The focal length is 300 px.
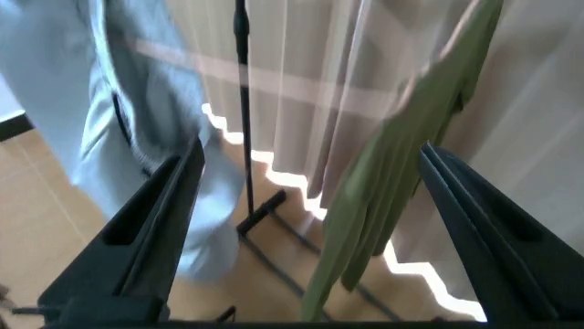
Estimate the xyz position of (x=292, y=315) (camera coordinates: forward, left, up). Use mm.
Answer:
(981, -7, -504)

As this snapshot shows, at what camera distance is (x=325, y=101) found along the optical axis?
2.852 ft

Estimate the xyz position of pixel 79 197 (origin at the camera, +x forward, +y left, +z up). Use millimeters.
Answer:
(1281, 928, -145)

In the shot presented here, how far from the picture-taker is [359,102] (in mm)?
812

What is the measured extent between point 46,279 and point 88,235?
193 millimetres

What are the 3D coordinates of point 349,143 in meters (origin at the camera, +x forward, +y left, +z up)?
(0.930, -0.187, 0.069)

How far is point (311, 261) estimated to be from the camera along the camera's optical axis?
1087 mm

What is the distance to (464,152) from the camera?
0.696 meters

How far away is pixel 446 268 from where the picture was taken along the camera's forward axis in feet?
3.274

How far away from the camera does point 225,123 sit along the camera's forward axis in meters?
1.406

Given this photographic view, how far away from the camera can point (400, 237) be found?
1.061 m

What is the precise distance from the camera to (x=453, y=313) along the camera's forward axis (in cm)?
100.3

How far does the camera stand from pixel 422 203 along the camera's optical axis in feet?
2.884
